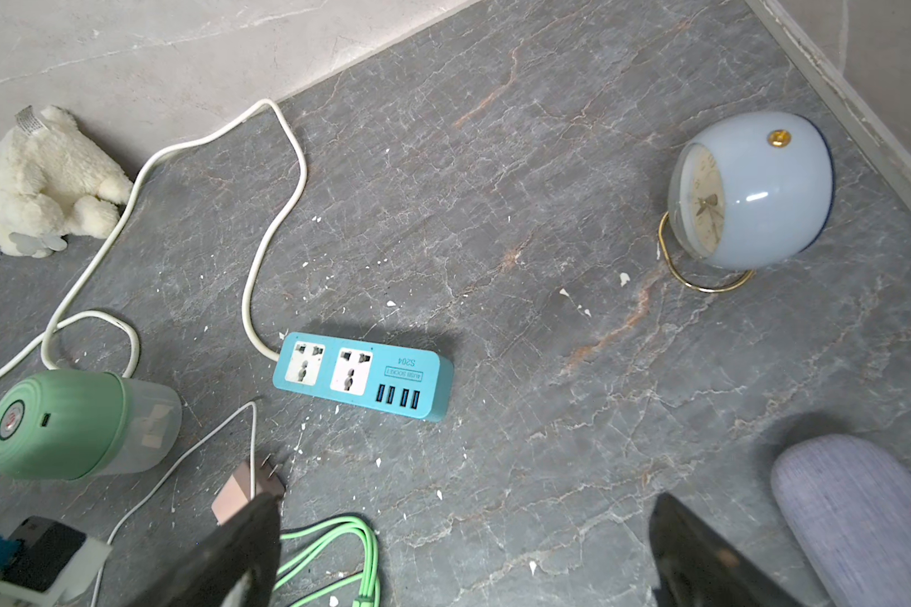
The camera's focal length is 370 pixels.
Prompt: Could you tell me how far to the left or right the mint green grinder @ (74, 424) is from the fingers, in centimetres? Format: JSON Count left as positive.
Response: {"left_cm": 32.2}

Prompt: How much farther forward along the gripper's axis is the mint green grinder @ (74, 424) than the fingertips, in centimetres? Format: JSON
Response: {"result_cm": 16.3}

